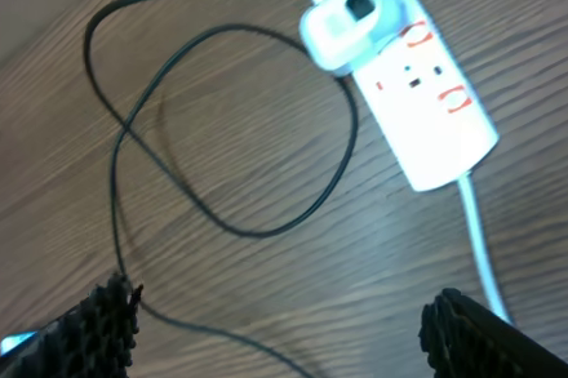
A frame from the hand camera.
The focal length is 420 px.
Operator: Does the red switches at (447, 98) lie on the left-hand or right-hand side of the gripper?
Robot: Right
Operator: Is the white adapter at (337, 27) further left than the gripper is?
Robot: Nope
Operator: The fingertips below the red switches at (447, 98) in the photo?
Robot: Yep
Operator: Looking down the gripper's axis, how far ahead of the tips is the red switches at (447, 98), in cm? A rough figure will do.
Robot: ~21 cm
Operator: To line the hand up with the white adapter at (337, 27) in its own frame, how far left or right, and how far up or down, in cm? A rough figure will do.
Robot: Right by 3 cm, up by 3 cm
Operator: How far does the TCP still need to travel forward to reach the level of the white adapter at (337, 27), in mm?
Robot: ~227 mm
